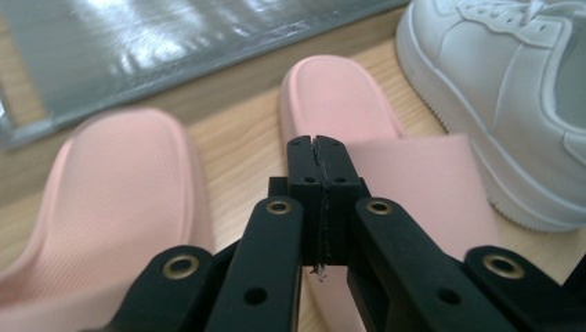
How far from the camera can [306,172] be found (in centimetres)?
8.8

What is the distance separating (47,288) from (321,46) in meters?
0.297

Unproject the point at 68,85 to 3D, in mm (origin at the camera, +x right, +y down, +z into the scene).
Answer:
(-185, -67, 245)

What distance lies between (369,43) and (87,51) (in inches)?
11.00

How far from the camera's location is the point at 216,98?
260 millimetres

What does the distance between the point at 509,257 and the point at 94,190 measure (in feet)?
0.662

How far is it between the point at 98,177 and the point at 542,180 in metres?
0.284

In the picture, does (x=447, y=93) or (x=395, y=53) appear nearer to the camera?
(x=447, y=93)

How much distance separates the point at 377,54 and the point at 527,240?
8.61 inches

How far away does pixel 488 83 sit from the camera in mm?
225

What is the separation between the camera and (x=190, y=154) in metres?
0.204

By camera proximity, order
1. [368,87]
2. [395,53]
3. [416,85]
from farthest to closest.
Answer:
1. [395,53]
2. [416,85]
3. [368,87]

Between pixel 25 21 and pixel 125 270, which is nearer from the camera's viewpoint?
pixel 125 270

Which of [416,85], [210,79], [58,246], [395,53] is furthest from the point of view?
[395,53]

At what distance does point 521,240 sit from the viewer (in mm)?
222

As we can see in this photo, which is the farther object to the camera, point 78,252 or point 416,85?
point 416,85

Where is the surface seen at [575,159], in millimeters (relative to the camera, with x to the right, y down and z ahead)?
(170, -4, 179)

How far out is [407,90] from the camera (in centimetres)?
29.7

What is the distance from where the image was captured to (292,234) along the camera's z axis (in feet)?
0.218

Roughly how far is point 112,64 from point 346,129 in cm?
21.2

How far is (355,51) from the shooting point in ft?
1.050

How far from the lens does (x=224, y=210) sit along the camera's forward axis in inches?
8.13

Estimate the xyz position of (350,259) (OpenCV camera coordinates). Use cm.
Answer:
(1.6, 2.6, 8.3)
